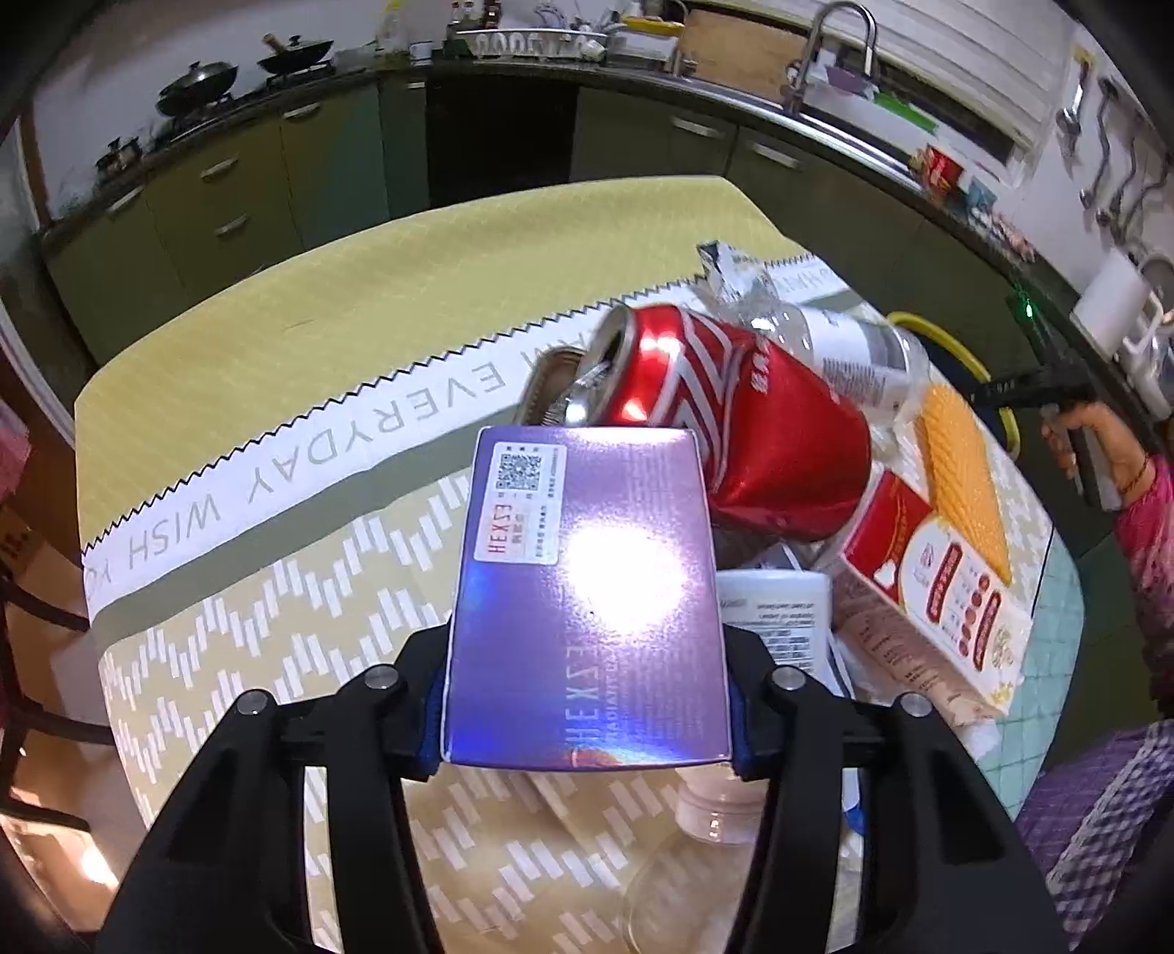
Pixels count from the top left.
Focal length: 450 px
true width of the purple box seen at (584, 588)	51mm.
the bench seen at (294, 456)–the purple box seen at (584, 588) distance	173mm.
more distant: the purple box seen at (584, 588) or the bench seen at (294, 456)	The bench.
